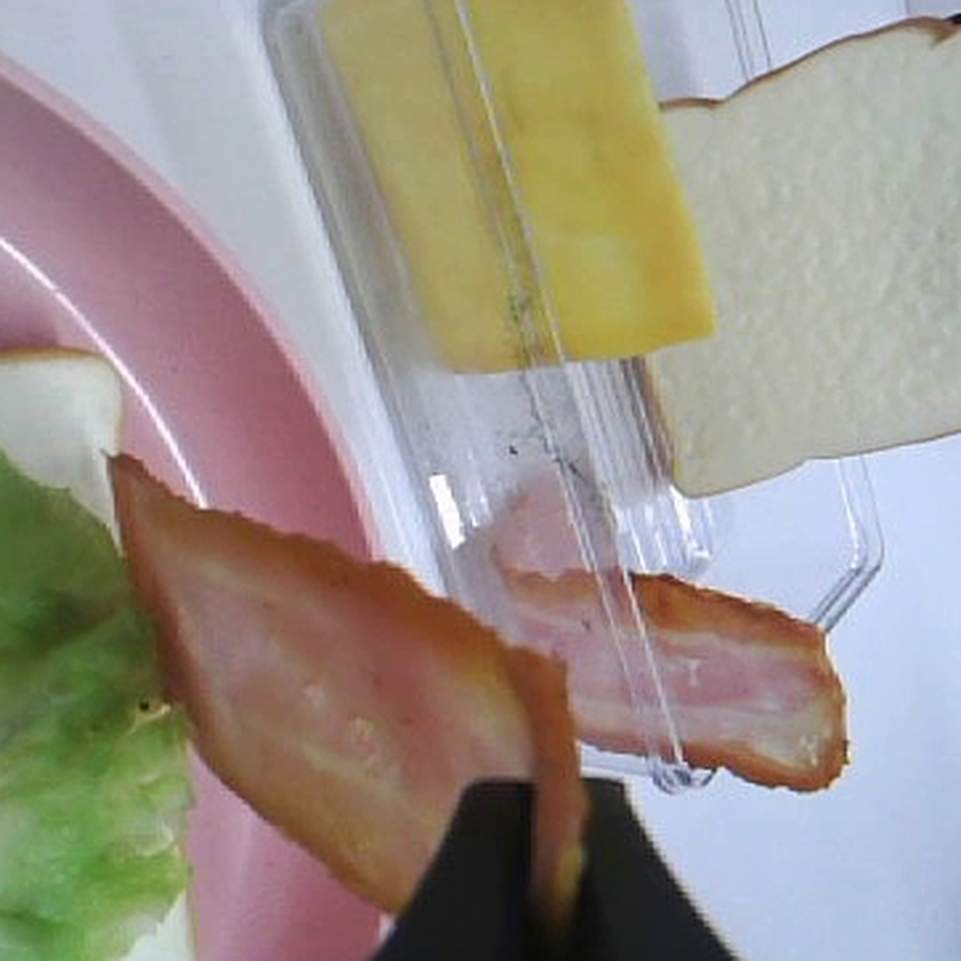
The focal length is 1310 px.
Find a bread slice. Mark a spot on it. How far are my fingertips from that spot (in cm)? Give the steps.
Where the fingertips would meet: at (533, 873), depth ~ 12.1 cm
Bread slice: at (925, 203), depth ~ 32.0 cm
Forward = object depth - fingertip depth = 32.0 - 12.1 = 19.9 cm
Right of the fingertips ~ 9.5 cm
Down from the fingertips ~ -11.1 cm
Straight-line distance = sqrt(forward**2 + right**2 + down**2) = sqrt(19.9**2 + 9.5**2 + (-11.1)**2) = 24.7 cm
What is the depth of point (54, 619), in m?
0.185
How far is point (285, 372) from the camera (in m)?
0.219
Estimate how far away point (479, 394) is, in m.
0.275
